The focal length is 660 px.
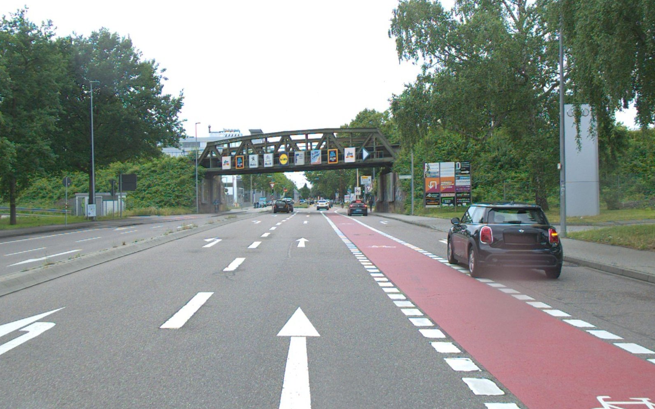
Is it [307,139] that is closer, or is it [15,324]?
[15,324]

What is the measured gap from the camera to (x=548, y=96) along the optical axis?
36.1 m

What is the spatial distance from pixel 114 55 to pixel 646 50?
42388mm

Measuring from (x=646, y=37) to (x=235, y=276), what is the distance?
42.4ft

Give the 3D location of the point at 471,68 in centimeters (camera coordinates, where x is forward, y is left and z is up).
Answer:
(3816, -827, 746)

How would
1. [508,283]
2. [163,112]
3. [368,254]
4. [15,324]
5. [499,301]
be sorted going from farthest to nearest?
[163,112]
[368,254]
[508,283]
[499,301]
[15,324]

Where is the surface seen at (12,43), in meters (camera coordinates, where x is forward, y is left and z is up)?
(36.66, 17.68, 8.64)

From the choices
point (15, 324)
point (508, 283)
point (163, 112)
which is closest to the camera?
point (15, 324)

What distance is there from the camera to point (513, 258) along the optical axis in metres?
11.9

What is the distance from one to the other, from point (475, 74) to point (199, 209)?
157 ft

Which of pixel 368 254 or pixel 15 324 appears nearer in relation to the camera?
pixel 15 324

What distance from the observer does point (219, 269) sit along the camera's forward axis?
14.2m

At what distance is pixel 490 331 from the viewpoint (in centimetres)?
773

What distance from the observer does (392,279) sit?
12.6 metres

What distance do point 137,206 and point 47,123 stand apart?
32214 mm

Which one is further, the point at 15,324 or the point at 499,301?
the point at 499,301

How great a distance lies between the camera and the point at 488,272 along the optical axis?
12.2 m

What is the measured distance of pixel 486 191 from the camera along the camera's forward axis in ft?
181

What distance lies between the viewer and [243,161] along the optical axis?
258 feet

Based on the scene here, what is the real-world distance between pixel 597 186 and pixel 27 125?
1471 inches

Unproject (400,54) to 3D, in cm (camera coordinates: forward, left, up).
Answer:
(3965, -439, 857)

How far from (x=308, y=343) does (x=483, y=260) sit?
6.13 meters

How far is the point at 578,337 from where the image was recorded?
7.46 meters
